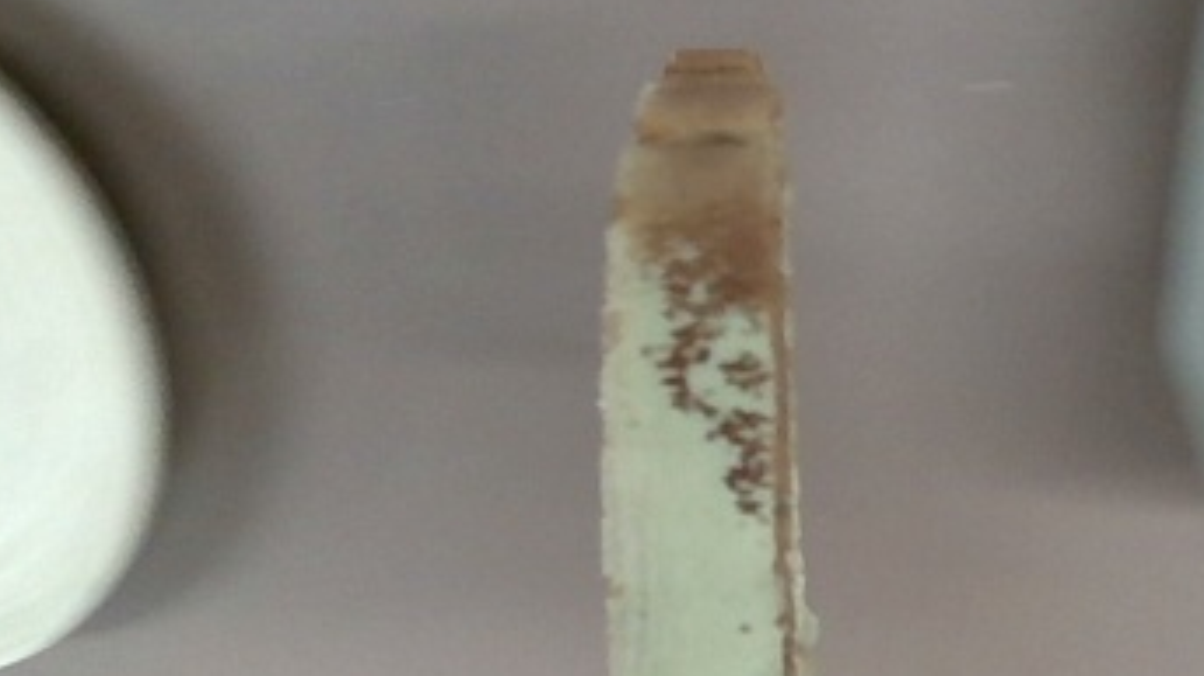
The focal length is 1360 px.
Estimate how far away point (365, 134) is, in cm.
50.0
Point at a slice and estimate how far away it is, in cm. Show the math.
Position in the image: (701, 467)
Opposite edges: (607, 443), (792, 432)
Size in the image = sqrt((792 - 607)^2 + (443 - 432)^2) = 185 px
True size ≈ 1.7 cm
Depth = focal length * true size / size in the image = 1360 * 1.7 / 185 = 12.5 cm
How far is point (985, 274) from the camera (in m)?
0.491
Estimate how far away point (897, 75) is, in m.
0.469
